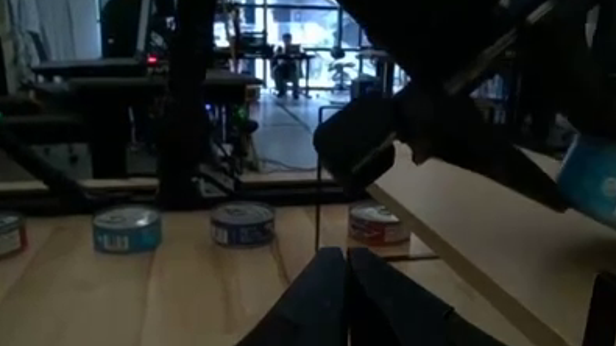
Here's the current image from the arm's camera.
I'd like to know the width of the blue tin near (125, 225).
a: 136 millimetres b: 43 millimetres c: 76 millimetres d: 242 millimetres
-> c
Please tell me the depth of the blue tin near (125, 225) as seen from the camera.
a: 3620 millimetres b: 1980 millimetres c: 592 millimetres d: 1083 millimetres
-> c
